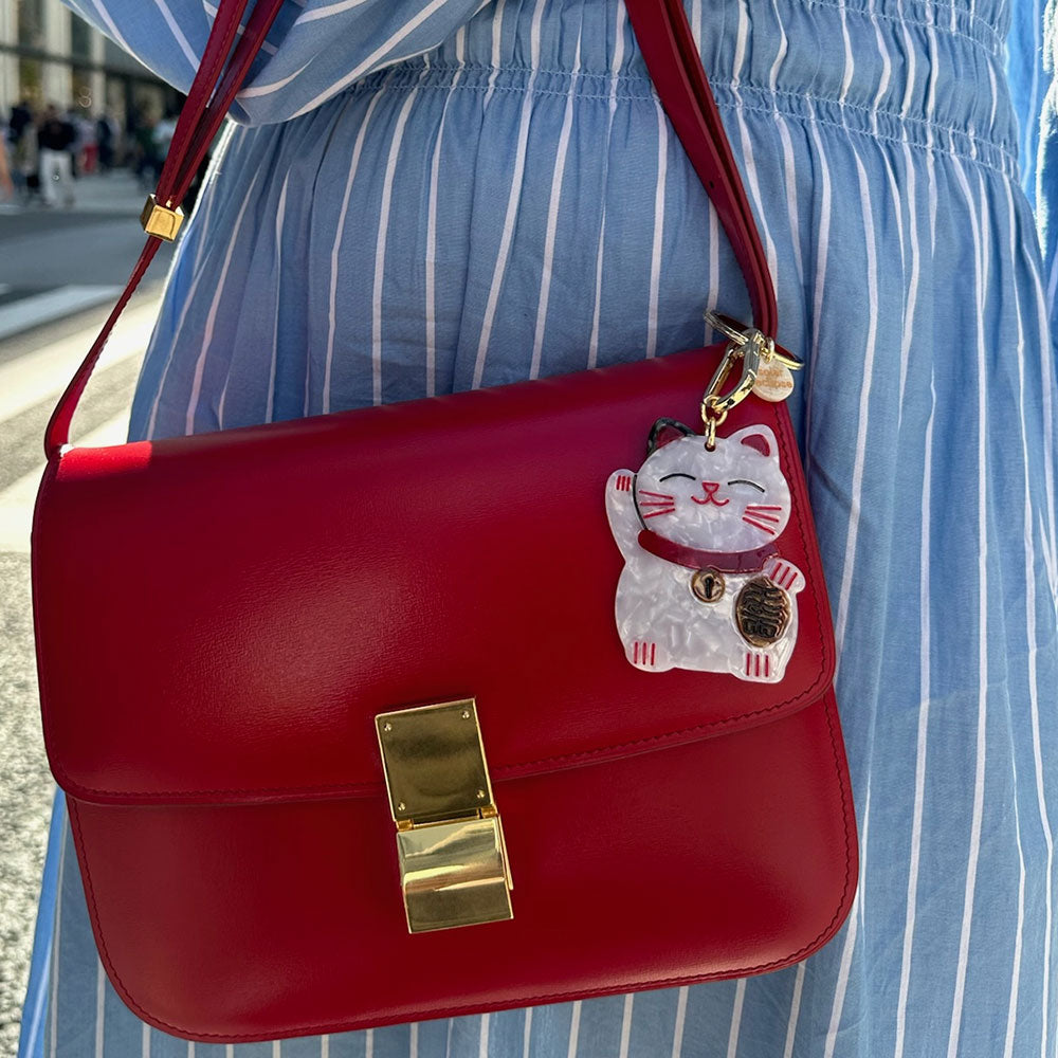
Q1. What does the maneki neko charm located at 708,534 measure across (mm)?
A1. Approximately 58 millimeters.

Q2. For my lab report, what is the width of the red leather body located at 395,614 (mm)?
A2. Approximately 242 millimeters.

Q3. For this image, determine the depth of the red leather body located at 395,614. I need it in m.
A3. Approximately 0.520 meters.

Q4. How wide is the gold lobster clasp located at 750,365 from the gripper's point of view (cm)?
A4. Approximately 1.2 centimeters.

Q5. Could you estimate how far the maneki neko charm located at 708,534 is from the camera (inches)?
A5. Approximately 20.3 inches.

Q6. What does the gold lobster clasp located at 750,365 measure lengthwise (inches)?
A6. Approximately 1.5 inches.

